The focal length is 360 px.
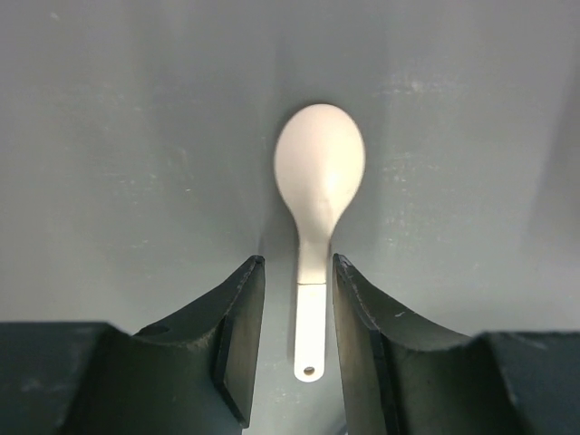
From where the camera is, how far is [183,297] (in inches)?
6.30

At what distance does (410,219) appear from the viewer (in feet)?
0.49

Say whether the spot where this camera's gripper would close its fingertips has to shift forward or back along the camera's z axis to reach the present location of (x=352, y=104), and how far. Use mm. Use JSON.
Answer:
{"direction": "back", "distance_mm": 21}

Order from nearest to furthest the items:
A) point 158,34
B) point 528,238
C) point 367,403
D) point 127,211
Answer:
point 367,403, point 158,34, point 127,211, point 528,238

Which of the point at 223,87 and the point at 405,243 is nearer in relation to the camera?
the point at 223,87

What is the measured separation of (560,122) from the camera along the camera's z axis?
13.7 cm

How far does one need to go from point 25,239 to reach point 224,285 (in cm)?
9.4

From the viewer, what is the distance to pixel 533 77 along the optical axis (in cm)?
12.9

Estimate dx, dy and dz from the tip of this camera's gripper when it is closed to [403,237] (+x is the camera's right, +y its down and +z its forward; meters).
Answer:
(0.047, -0.011, 0.005)

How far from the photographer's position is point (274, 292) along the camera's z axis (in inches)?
6.39

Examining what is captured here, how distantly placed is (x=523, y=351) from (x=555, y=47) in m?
0.14

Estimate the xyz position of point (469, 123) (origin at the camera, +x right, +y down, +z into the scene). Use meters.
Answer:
(0.067, -0.036, 0.135)

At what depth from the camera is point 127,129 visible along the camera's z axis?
4.96 inches

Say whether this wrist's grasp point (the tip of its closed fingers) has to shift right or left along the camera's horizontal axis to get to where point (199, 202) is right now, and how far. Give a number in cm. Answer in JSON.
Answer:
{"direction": "left", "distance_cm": 3.9}

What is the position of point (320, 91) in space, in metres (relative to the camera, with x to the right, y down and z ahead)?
(0.009, -0.045, 0.125)

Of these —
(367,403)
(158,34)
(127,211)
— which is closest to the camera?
(367,403)

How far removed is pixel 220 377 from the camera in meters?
0.07

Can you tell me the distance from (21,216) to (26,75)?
2.14 inches

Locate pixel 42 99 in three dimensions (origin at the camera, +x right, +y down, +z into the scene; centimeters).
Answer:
(-8.6, -4.1, 11.9)

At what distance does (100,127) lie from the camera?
12.5 cm

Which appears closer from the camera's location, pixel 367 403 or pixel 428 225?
pixel 367 403

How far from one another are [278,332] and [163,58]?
128 mm

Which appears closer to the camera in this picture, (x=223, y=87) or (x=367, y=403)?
(x=367, y=403)

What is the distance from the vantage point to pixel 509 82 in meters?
0.13

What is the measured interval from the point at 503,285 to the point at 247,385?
13.6 cm

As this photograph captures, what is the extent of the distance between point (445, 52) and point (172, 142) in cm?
10.2

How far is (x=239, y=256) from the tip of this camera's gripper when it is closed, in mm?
25
